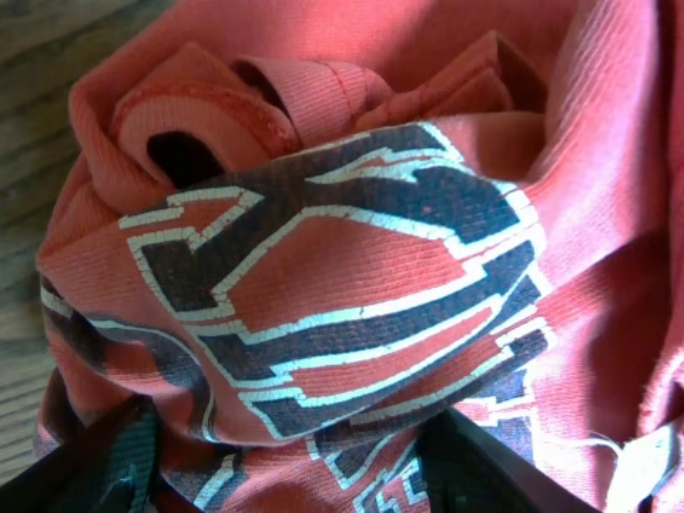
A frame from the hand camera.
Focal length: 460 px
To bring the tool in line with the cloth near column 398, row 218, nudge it right.
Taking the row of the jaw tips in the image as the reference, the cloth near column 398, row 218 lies above it.
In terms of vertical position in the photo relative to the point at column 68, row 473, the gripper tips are further up.
